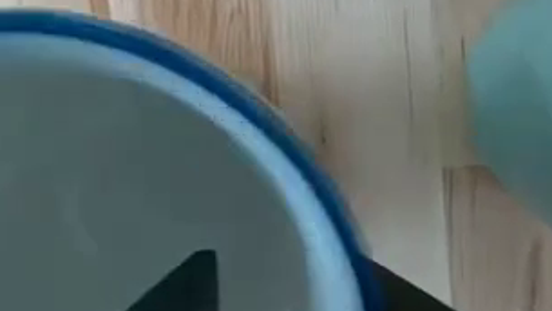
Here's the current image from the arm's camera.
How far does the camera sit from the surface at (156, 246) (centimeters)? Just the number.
15.8

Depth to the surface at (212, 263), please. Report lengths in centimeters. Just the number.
9.9

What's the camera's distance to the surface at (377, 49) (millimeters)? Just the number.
164

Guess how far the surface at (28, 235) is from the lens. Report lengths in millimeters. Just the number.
140

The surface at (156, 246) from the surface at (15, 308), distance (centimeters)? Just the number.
3.9

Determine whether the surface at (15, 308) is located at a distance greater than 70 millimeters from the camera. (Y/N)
Y

